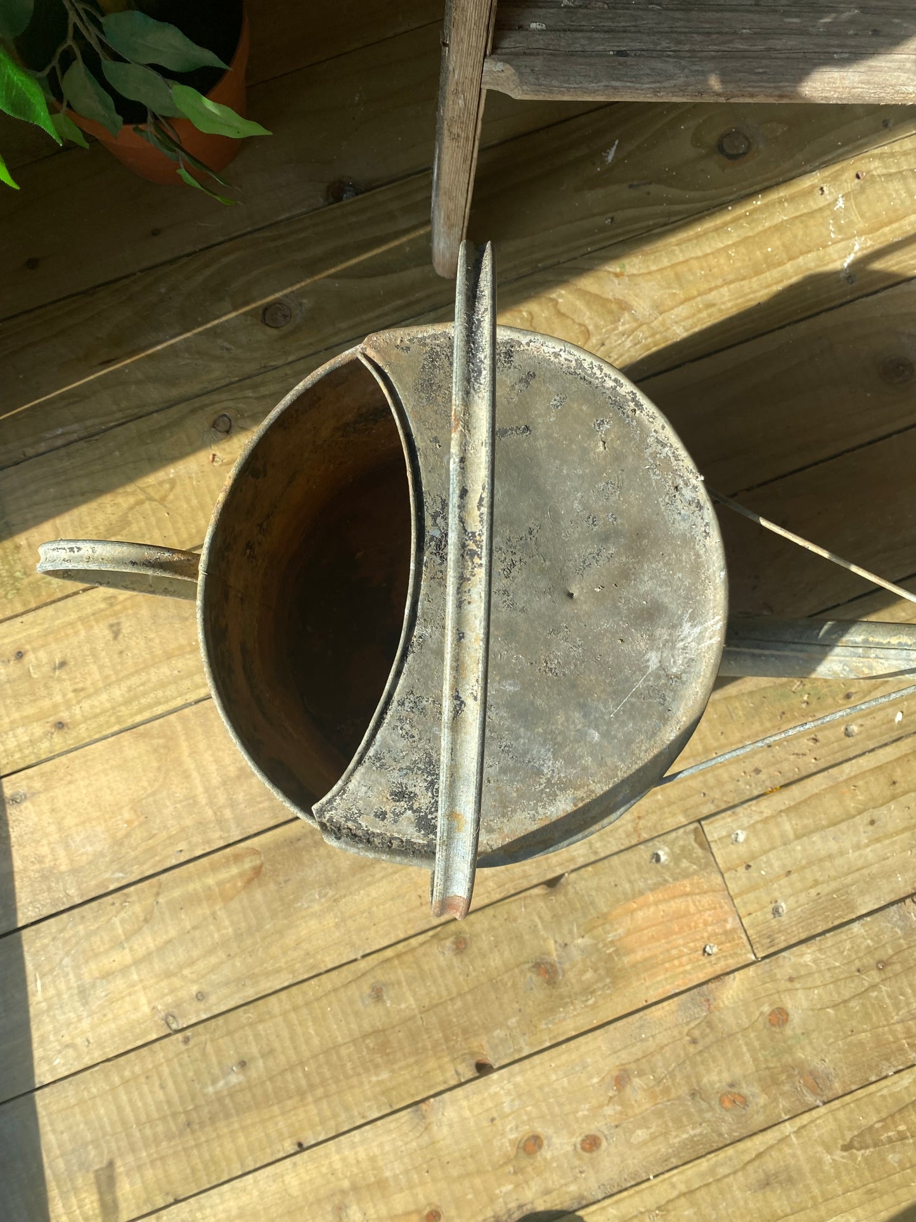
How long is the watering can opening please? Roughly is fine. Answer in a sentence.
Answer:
It's about 20 centimetres long.
